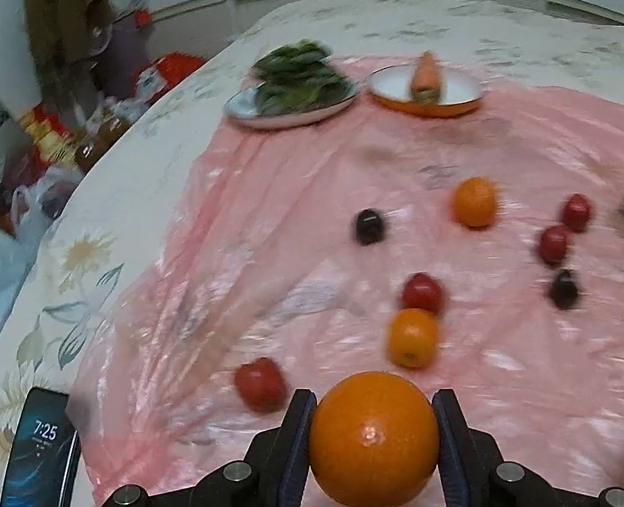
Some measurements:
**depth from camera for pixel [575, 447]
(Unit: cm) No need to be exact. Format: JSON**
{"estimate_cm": 15}

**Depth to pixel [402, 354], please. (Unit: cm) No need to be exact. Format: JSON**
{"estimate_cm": 22}

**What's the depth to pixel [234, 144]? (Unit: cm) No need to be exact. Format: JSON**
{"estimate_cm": 44}

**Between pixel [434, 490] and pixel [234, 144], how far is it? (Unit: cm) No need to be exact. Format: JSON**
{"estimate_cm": 41}

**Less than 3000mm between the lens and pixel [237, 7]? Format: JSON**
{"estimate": true}

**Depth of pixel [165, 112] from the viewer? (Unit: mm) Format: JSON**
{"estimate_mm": 612}

